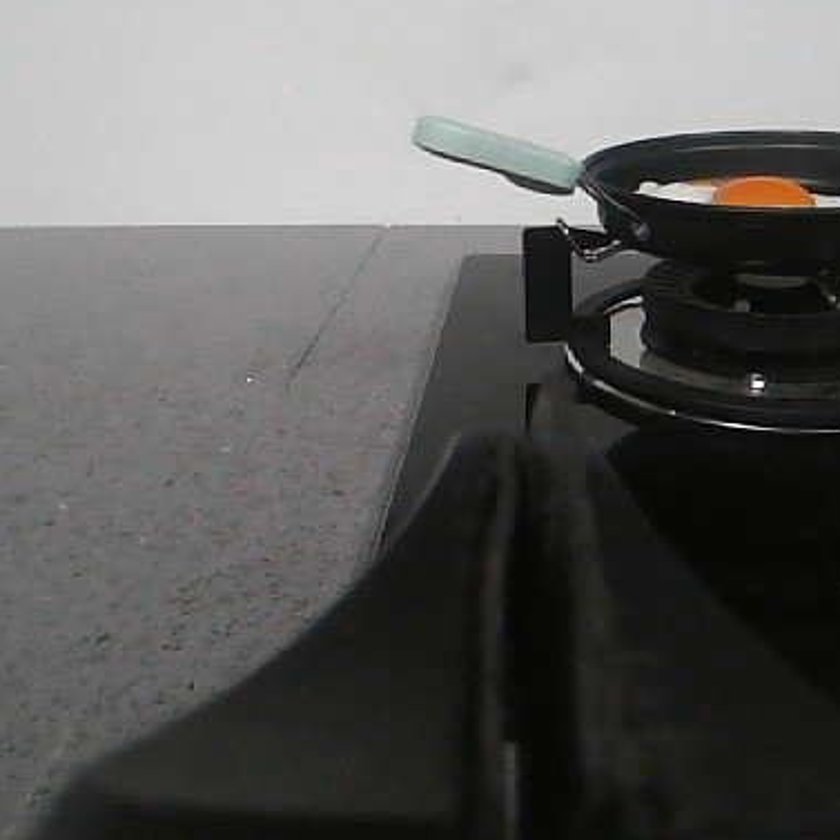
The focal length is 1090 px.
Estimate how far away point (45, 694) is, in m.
0.27
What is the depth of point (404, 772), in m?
0.06
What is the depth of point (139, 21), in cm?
70.8
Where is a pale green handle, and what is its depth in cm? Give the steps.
Location: (493, 152)
Edge pixels: (413, 131), (577, 180)
Apparent size = √((577 - 413)² + (180 - 131)²) = 171 px
Real size ≈ 6.3 cm
Distance = focal length × real size / apparent size = 1090 × 6.3 / 171 = 40.2 cm
